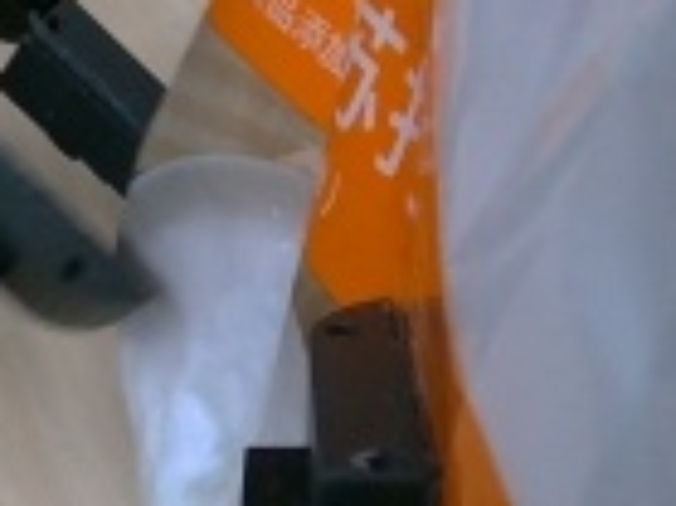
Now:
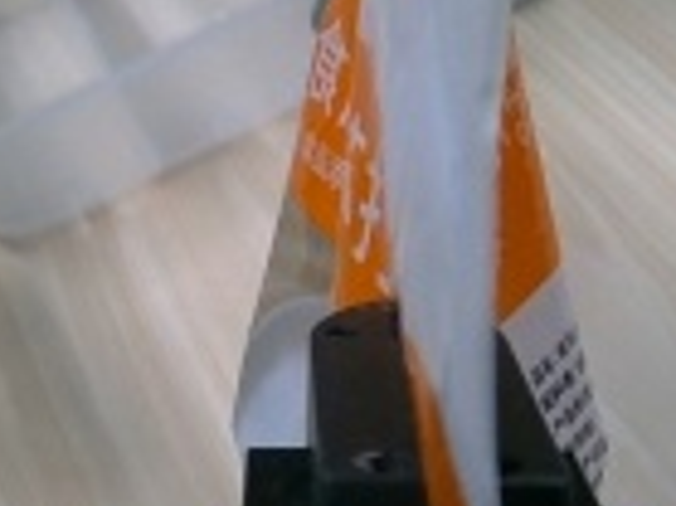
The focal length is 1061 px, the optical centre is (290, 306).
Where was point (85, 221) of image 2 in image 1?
out of view
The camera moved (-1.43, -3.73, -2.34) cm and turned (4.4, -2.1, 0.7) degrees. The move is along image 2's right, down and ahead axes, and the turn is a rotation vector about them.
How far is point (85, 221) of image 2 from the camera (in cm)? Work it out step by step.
In image 1: out of view, so can't triangulate
Depth ≈ 33.8 cm
